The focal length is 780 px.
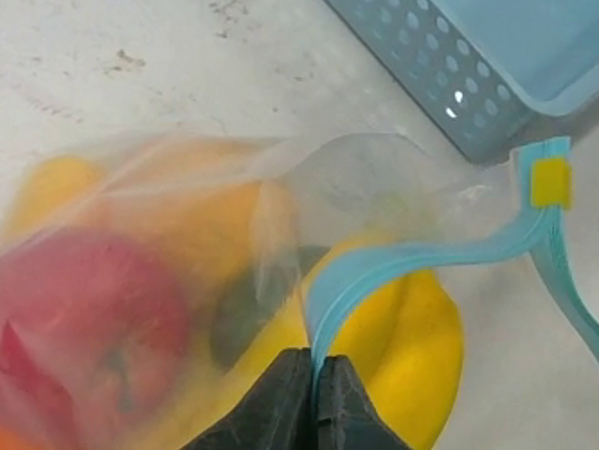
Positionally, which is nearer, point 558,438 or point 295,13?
point 558,438

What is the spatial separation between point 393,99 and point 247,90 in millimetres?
83

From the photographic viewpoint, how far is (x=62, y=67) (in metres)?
0.42

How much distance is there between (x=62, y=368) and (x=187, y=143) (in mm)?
172

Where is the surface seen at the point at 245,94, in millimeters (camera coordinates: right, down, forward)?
(-28, -70, 432)

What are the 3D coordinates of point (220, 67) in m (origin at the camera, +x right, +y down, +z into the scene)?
(-0.042, -0.085, 0.434)

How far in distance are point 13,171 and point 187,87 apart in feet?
0.33

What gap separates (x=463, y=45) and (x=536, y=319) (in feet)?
0.51

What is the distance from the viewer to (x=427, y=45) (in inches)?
15.91

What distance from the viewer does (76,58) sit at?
16.55 inches

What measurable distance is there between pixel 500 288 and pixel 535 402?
64mm

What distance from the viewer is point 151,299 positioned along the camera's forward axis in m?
0.27

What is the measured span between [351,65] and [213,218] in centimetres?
18.8

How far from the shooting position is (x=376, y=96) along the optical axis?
1.468 feet

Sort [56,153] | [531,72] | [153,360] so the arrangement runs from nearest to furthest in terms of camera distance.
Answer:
[153,360] < [56,153] < [531,72]

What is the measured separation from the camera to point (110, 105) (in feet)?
1.36

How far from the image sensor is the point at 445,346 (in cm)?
23.9

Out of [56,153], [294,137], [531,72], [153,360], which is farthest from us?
[531,72]

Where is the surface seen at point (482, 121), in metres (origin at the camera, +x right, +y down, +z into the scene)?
(0.096, -0.054, 0.407)

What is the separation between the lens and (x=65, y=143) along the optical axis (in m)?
0.41

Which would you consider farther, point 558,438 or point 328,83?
point 328,83

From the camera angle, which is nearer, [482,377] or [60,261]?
[60,261]

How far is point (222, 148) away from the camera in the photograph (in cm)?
40.9
